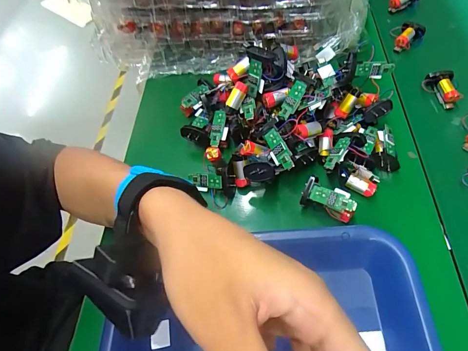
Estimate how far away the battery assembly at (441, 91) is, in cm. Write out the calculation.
Edge pixels: (428, 73), (458, 101)
True size ~ 5.0 cm
Size in pixels = sqrt((458 - 428)**2 + (101 - 73)**2) = 41 px
Focal length ~ 320 px
Depth = focal length * true size / size in pixels = 320 * 5.0 / 41 = 39.0 cm
